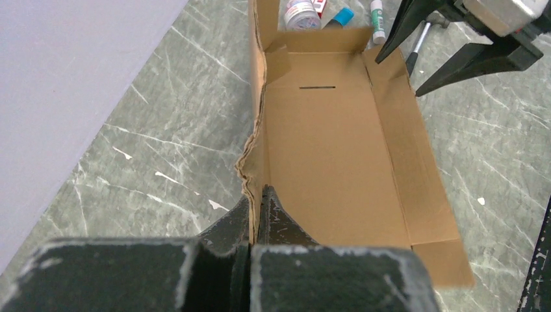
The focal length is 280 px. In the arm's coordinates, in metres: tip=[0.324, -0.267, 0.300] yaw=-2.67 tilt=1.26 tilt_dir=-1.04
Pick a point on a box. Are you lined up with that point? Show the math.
Box: pixel (337, 145)
Spot straight below the gripper: (305, 238)
Error right in the picture ≈ 0.052 m
Error up in the picture ≈ 0.132 m
Picture right, in the arm's axes = (cos(yaw), sin(yaw)) = (cos(-2.67), sin(-2.67)) = (-0.891, -0.454)
Picture up, in the arm's axes = (-sin(yaw), cos(yaw)) = (0.454, -0.891)
Move = error right * picture right + error up * picture up = 0.052 * (-0.891, -0.454) + 0.132 * (0.454, -0.891) = (0.014, -0.141) m
Goal = tip + move = (0.324, -0.267) + (0.014, -0.141) = (0.338, -0.408) m
Length of the move = sqrt(0.014^2 + (-0.141)^2) = 0.142 m
Lined up (within 0.02 m)? 0.142 >= 0.02, so no
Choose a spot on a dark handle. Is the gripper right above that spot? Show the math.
Dark handle: pixel (412, 58)
Spot straight below the gripper: (305, 238)
Error right in the picture ≈ 0.184 m
Error up in the picture ≈ 0.281 m
Picture right, in the arm's axes = (cos(yaw), sin(yaw)) = (cos(-2.67), sin(-2.67)) = (-0.891, -0.454)
Picture up, in the arm's axes = (-sin(yaw), cos(yaw)) = (0.454, -0.891)
Move = error right * picture right + error up * picture up = 0.184 * (-0.891, -0.454) + 0.281 * (0.454, -0.891) = (-0.036, -0.334) m
Goal = tip + move = (0.324, -0.267) + (-0.036, -0.334) = (0.288, -0.601) m
Length of the move = sqrt((-0.036)^2 + (-0.334)^2) = 0.336 m
Lined up (within 0.02 m)? 0.336 >= 0.02, so no
